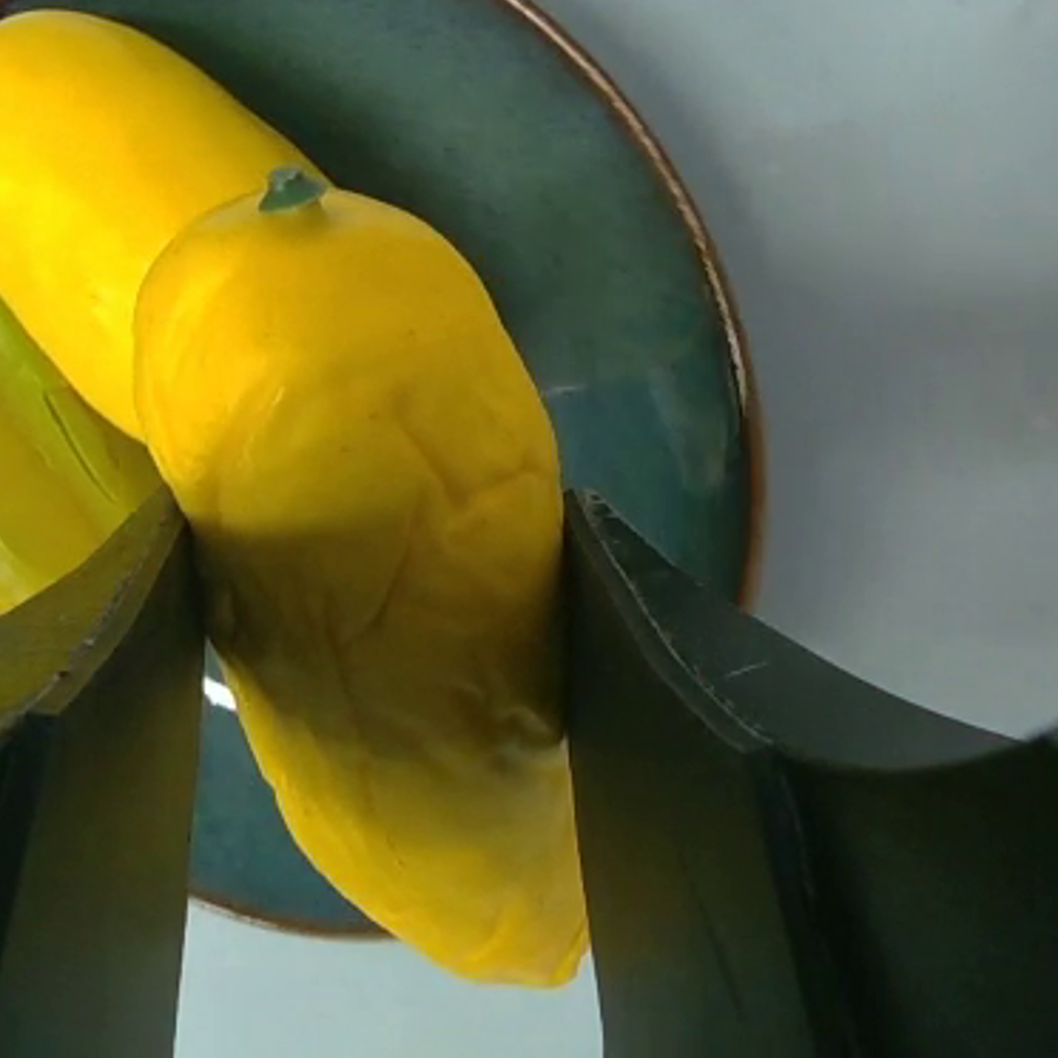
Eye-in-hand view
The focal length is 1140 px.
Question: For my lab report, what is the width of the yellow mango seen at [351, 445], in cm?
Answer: The yellow mango seen at [351, 445]: about 4.3 cm.

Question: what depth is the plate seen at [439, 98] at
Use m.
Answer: Around 0.211 m.

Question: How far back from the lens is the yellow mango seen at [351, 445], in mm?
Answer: 115 mm, roughly.

